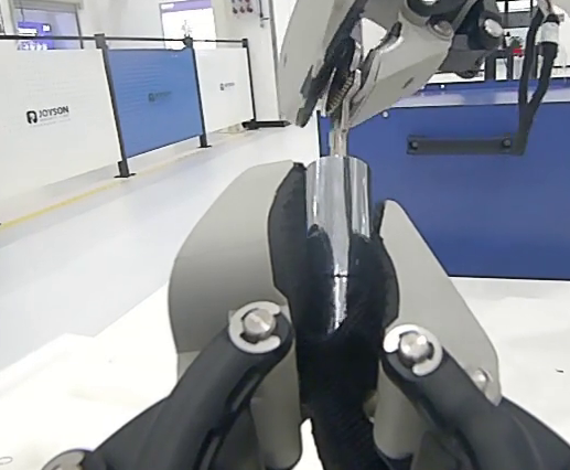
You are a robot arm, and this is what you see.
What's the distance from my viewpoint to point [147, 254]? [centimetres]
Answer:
270.7 centimetres
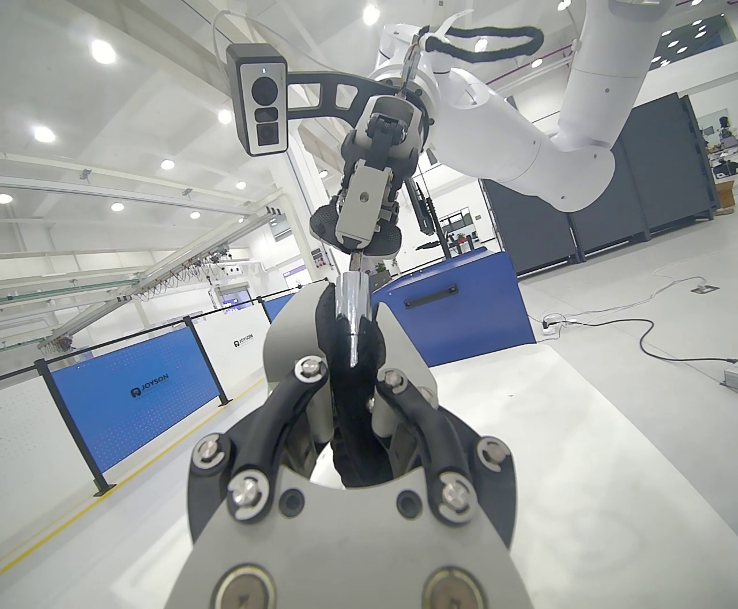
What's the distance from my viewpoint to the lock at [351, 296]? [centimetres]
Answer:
13.0 centimetres
